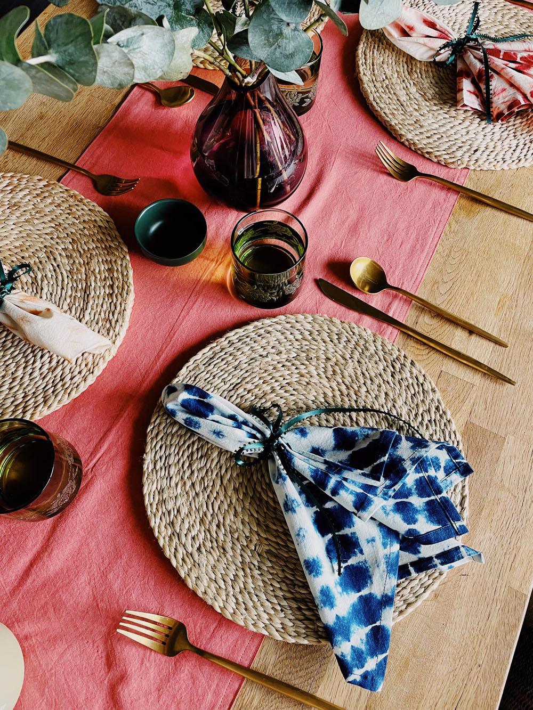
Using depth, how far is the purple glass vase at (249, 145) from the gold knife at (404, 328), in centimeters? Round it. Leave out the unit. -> 27
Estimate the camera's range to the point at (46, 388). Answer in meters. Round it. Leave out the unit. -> 0.87
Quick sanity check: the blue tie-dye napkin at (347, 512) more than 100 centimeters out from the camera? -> no
